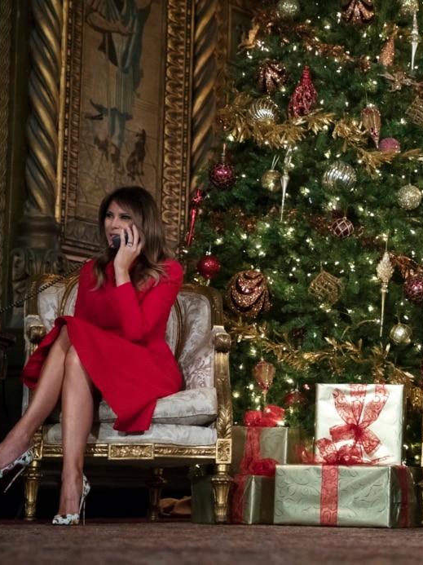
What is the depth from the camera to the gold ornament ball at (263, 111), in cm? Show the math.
Edges: (248, 109), (278, 109)
Real span across the view ≈ 15.3 cm
Span in pixels = 278 - 248 = 30 px
Focal length ≈ 1120 px
Distance from the camera = focal length × real span / span in pixels = 1120 × 15.3 / 30 = 571.2 cm
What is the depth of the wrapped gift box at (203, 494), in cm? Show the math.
Edges: (200, 465), (203, 524)
Real span across the view ≈ 23.7 cm
Span in pixels = √((203 - 200)² + (524 - 465)²) = 59 px
Distance from the camera = focal length × real span / span in pixels = 1120 × 23.7 / 59 = 449.9 cm
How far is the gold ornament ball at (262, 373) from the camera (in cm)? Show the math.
Edges: (263, 359), (263, 391)
Real span across the view ≈ 15.1 cm
Span in pixels = 391 - 359 = 32 px
Distance from the camera = focal length × real span / span in pixels = 1120 × 15.1 / 32 = 528.5 cm
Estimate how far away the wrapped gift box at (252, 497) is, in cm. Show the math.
Edges: (252, 475), (252, 524)
Real span across the view ≈ 20.0 cm
Span in pixels = 524 - 475 = 49 px
Distance from the camera = focal length × real span / span in pixels = 1120 × 20.0 / 49 = 457.1 cm
